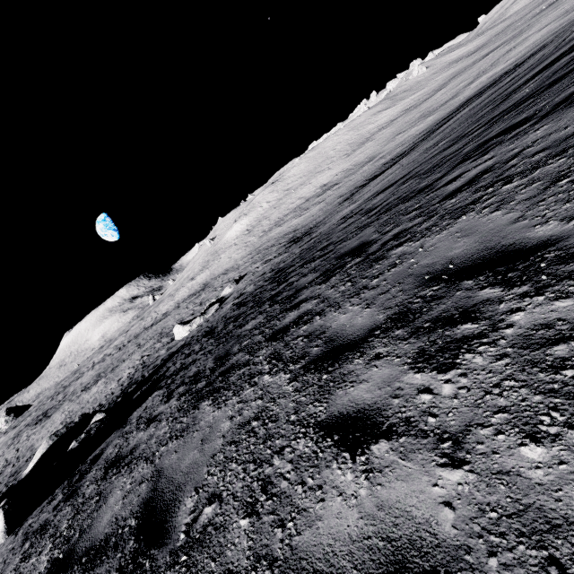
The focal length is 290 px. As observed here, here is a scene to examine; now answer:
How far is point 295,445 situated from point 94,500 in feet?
14.3

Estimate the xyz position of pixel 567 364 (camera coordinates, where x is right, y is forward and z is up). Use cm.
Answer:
(144, 148, -40)

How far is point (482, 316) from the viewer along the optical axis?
2168mm

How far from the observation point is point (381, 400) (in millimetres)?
2160

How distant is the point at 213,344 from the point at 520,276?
8527 mm

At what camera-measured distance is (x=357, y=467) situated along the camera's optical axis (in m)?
1.82

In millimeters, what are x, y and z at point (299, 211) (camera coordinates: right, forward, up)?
(2017, 47812, 12625)

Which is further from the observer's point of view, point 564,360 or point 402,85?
point 402,85

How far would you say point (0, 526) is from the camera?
658 cm

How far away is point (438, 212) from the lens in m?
4.86

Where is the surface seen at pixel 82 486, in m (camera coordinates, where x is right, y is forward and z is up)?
(-4.11, 5.79, -4.02)

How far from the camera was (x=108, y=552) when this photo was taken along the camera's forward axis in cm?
299

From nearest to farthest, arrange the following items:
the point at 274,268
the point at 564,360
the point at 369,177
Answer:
1. the point at 564,360
2. the point at 274,268
3. the point at 369,177

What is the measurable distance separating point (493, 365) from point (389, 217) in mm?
5952

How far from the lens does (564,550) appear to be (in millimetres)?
994

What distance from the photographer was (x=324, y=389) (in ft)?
9.16

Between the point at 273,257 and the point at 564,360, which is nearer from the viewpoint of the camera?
the point at 564,360

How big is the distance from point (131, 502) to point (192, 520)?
5.61ft

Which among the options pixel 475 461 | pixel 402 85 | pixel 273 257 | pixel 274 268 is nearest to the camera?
pixel 475 461

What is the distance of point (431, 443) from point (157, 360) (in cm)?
2404

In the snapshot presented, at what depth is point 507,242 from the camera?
2.73 meters

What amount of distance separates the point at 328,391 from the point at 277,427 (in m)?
0.62

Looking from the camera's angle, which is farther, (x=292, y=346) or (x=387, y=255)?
(x=387, y=255)
